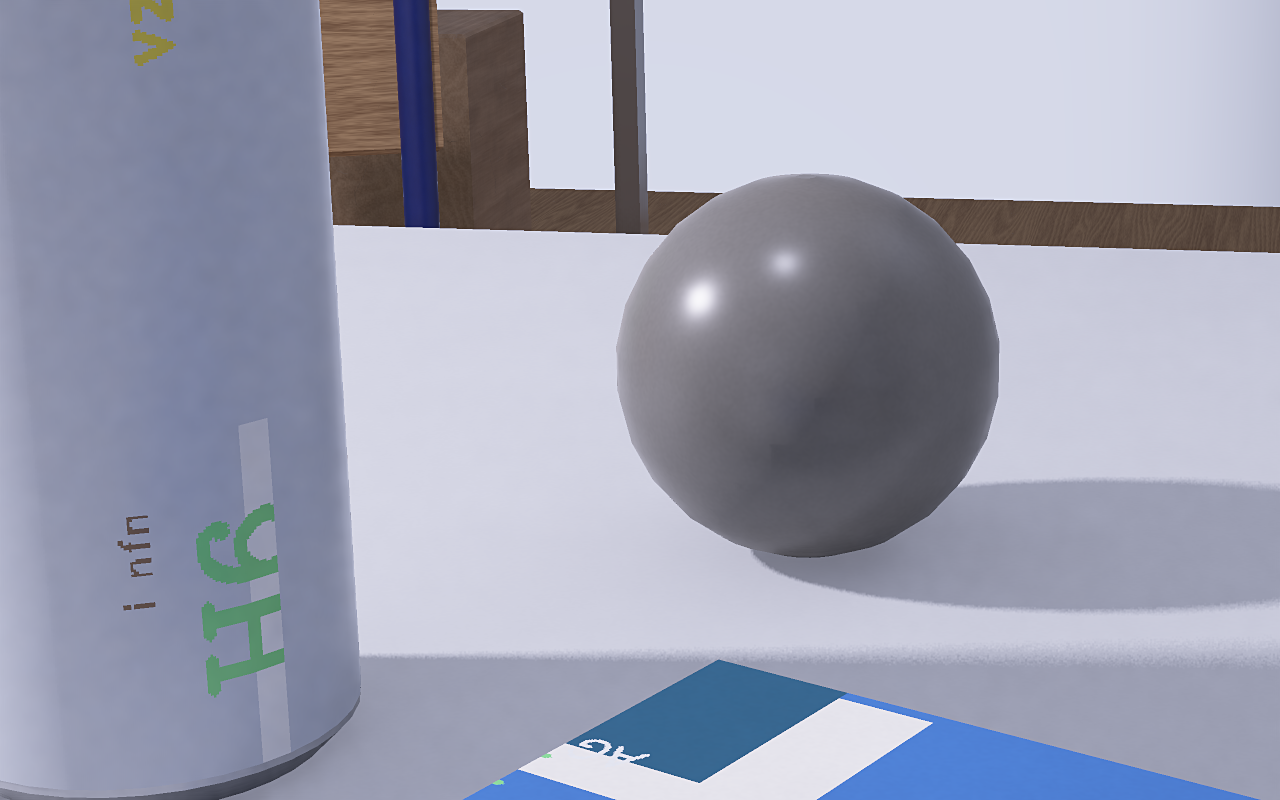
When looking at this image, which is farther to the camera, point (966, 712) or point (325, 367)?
point (966, 712)

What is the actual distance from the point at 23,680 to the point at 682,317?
108 mm

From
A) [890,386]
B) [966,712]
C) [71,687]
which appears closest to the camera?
[71,687]

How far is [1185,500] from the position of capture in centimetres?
38.5

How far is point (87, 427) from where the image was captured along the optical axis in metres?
0.268

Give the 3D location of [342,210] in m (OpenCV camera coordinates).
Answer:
(-0.368, -0.234, 3.008)

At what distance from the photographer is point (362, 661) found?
0.329 metres

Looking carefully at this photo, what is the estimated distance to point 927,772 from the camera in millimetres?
226

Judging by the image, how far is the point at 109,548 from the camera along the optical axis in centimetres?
27.2

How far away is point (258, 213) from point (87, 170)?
20 millimetres

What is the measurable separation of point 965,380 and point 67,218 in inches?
5.32

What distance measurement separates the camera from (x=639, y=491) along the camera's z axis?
39.7 centimetres

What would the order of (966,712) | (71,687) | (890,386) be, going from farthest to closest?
(890,386), (966,712), (71,687)

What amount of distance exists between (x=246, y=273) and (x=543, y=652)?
8.2 cm

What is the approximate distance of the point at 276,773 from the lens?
0.291 metres

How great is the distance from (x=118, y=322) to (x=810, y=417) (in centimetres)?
10.6

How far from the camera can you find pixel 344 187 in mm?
2998

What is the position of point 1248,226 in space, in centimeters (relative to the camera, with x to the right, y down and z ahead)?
(110.0, -31.4, 440.0)

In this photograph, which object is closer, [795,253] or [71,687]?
[71,687]

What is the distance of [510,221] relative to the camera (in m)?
3.113

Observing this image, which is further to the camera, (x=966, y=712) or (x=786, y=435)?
(x=786, y=435)

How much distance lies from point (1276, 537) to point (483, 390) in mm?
156

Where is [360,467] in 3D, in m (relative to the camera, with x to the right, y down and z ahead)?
(-0.047, 0.011, 0.413)
